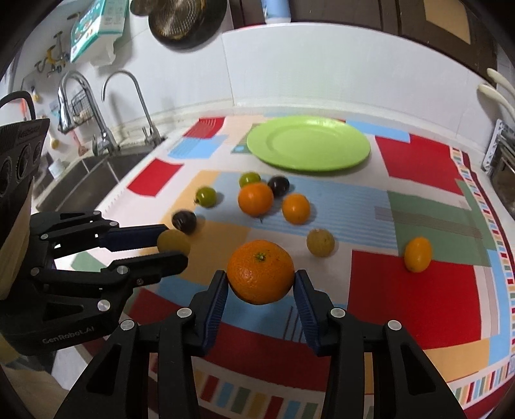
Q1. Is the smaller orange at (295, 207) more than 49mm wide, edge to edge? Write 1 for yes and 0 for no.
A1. 0

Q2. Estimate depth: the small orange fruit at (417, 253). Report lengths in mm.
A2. 143

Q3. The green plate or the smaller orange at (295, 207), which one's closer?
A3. smaller orange

